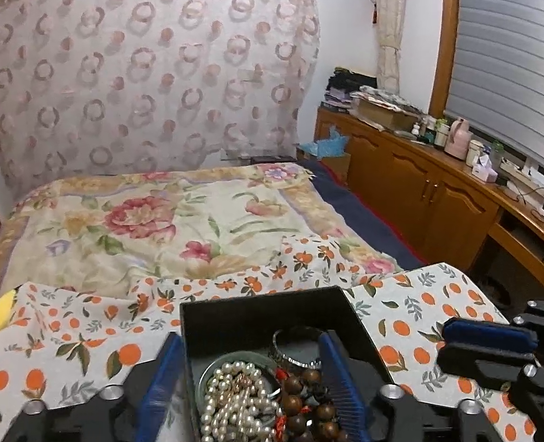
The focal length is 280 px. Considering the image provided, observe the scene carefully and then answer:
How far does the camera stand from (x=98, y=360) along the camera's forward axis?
18.5 centimetres

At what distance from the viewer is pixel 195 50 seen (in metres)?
1.558

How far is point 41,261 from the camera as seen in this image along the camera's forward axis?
598 mm

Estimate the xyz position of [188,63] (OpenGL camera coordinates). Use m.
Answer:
(-0.509, 1.045, -1.585)

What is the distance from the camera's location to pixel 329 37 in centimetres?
182.4

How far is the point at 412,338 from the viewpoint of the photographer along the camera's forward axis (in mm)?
252

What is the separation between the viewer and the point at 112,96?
147.1cm

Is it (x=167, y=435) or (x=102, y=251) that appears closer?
(x=167, y=435)

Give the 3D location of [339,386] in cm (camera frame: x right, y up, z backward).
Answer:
(2.5, -5.7, -8.5)

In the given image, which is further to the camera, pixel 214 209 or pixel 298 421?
pixel 214 209

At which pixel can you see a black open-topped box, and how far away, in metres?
(266, 315), 0.211 metres

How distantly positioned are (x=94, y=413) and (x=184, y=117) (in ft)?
6.382

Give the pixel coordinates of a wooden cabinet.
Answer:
[437, 200]

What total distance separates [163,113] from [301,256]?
1.520m

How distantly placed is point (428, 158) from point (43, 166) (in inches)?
92.26

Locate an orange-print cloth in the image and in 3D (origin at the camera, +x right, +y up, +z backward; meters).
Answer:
[37,366], at (-0.207, -0.119, -0.159)

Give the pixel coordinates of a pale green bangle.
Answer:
(206, 371)

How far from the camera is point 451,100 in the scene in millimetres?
1527

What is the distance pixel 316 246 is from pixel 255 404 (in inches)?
20.68

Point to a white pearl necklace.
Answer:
(239, 421)

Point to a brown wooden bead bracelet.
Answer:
[310,405]

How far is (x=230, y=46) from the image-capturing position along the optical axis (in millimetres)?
1627

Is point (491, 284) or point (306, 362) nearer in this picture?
point (306, 362)
